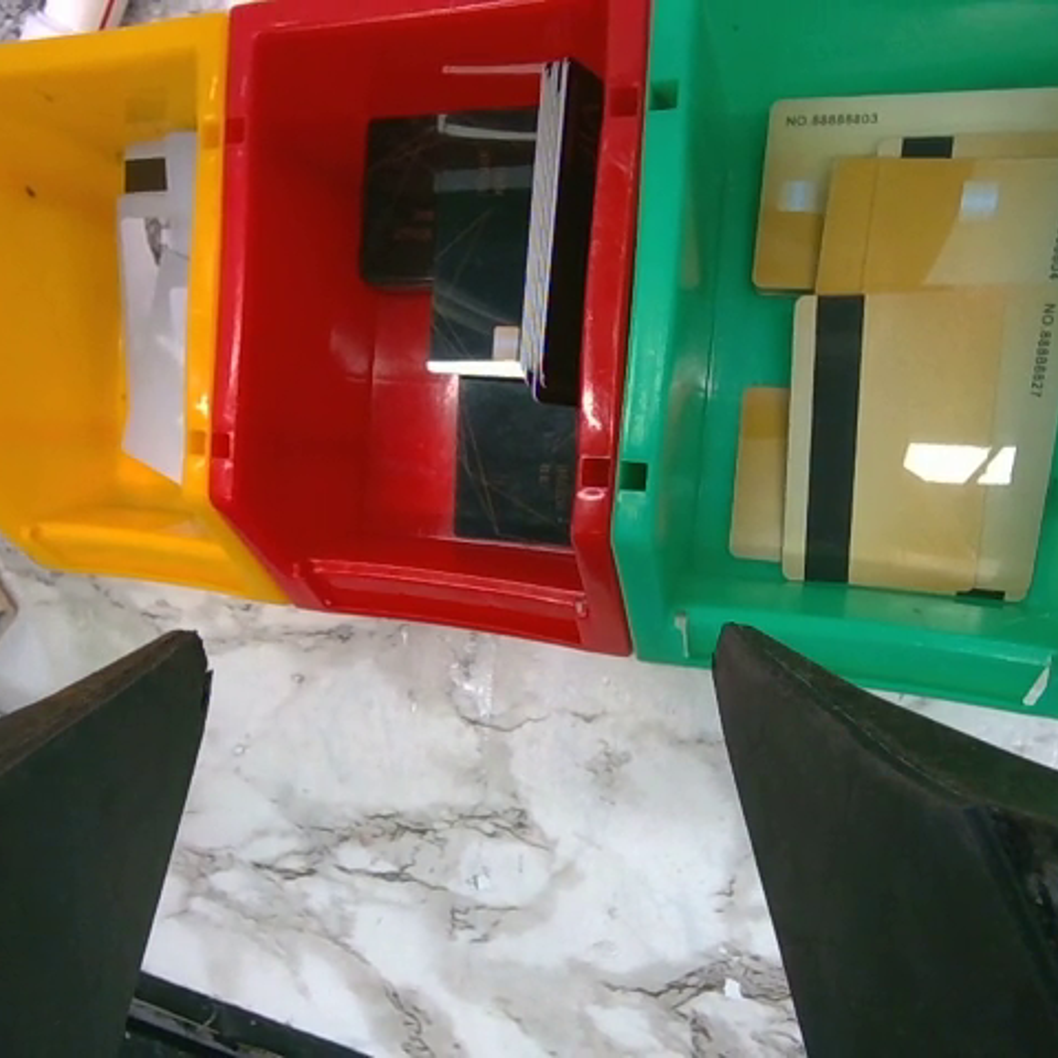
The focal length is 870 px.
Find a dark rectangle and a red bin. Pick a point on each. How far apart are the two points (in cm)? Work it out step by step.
Dark rectangle: at (836, 314), depth ≈ 25.1 cm
Red bin: at (333, 441), depth ≈ 30.1 cm
Gap in the image plane ≈ 15.9 cm
Depth gap = 30.1 - 25.1 = 5.0 cm
Total distance = sqrt(gap in the image plane^2 + depth gap^2) = sqrt(15.9^2 + 5.0^2) = 16.7 cm
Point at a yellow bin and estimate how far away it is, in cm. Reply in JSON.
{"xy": [34, 122], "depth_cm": 30.0}
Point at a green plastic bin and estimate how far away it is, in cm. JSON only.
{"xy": [1052, 655], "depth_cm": 21.7}
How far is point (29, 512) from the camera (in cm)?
32.8
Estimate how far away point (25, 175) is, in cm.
30.7
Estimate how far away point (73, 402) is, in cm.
33.9
